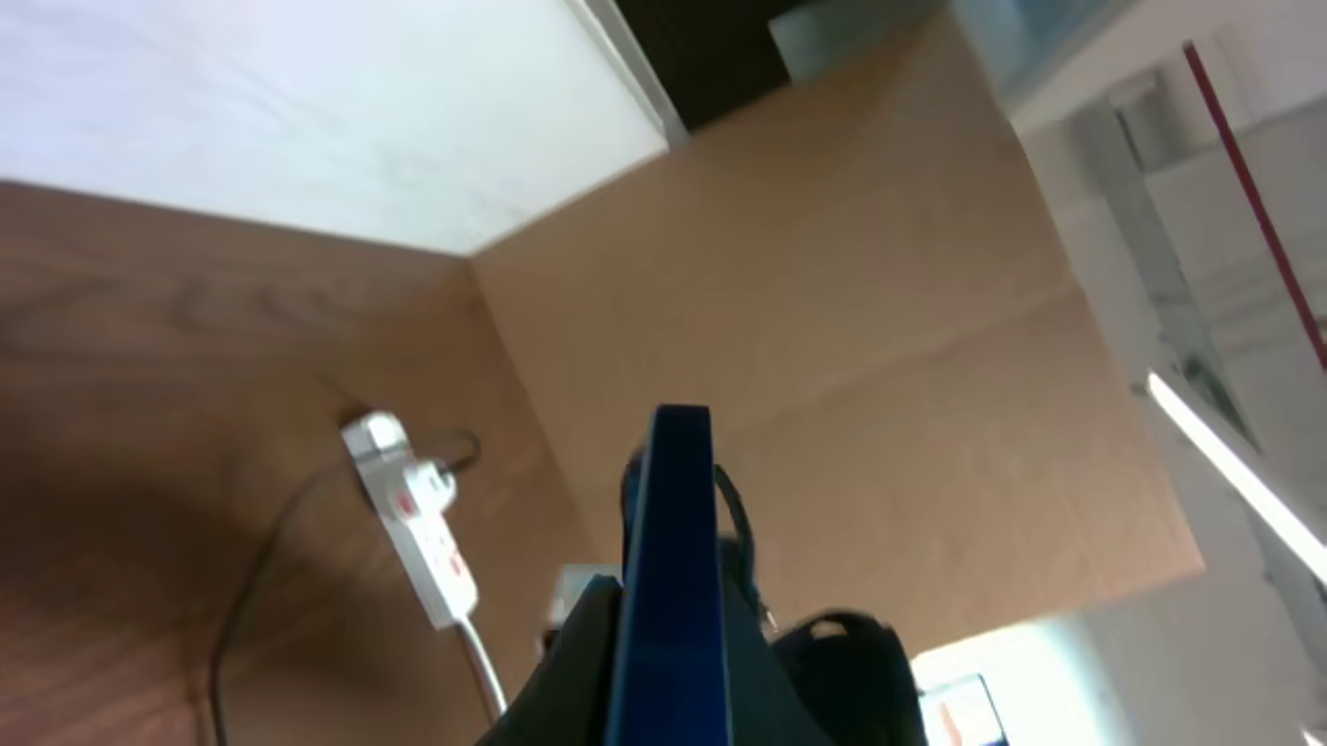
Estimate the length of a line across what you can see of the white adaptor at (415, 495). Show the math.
Physical span ≈ 20.9 cm
Edges: (375, 413), (472, 611)
Span in the image = √((472 - 375)² + (611 - 413)²) = 220 px
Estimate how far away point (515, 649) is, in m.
0.728
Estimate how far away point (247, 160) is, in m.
0.523
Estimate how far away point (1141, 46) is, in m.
2.487
